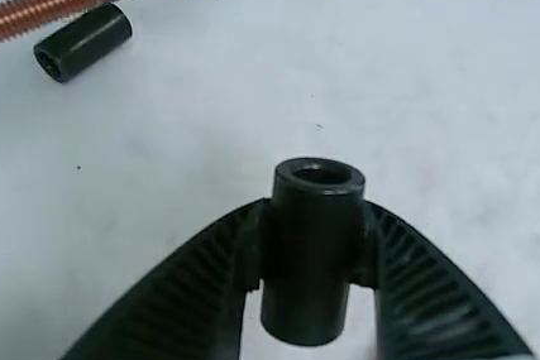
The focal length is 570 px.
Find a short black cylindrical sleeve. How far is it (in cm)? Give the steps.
Position in the image: (314, 252)
Edges: (301, 345), (322, 158)
Size in the image = √((322 - 301)² + (345 - 158)²) = 188 px
True size ≈ 4.2 cm
Depth = focal length × true size / size in the image = 570 × 4.2 / 188 = 12.7 cm
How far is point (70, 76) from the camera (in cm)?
22.3
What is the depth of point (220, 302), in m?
0.096
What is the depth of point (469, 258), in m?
0.221
